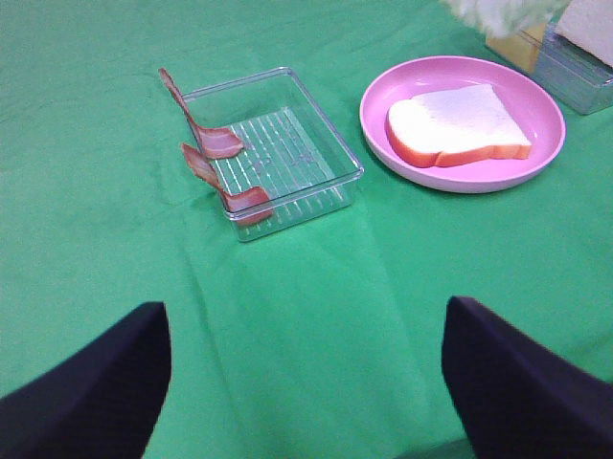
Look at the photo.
In camera coordinates, the surface at (x=569, y=73) has a depth of 53.7 cm.
The distance between the camera and the bacon tray at (x=288, y=143) comes out to 53.0 cm.
From the look of it, the plate at (x=536, y=106) is 52.6 cm from the camera.
The segment joining the surface at (x=85, y=330) and the bacon tray at (x=288, y=143) has a length of 27.4 cm.
Of the surface at (x=295, y=220) and the surface at (x=61, y=155), the camera is farther from the surface at (x=61, y=155).
Looking through the camera, the surface at (x=85, y=330) is about 39.2 cm away.
Straight-line distance, the surface at (x=61, y=155) to the plate at (x=536, y=106): 53.0 cm.
Seen from the camera, the surface at (x=409, y=273) lies at a depth of 41.6 cm.
